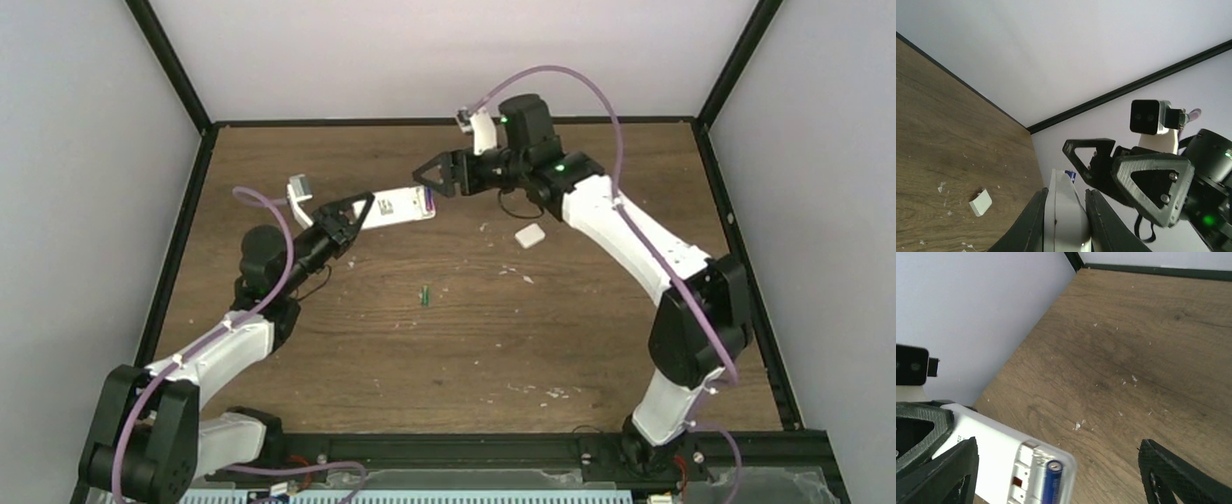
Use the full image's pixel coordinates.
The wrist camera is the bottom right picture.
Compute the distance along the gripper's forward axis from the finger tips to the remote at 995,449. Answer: 2.9 cm
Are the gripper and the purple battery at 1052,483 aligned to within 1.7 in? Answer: yes
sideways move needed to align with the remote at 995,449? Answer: left 4.6 cm
